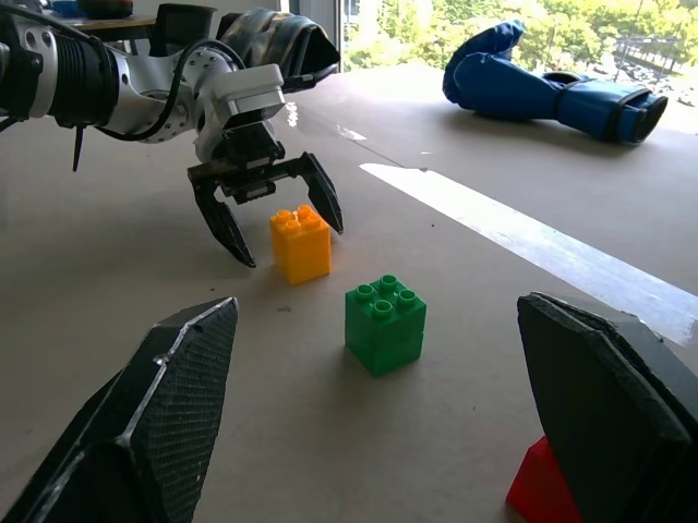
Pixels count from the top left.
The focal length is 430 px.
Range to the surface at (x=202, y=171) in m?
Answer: 0.299
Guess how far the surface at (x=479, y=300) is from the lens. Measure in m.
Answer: 0.269
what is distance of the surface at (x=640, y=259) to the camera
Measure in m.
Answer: 0.306
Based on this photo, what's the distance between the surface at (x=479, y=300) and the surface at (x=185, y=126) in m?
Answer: 0.264
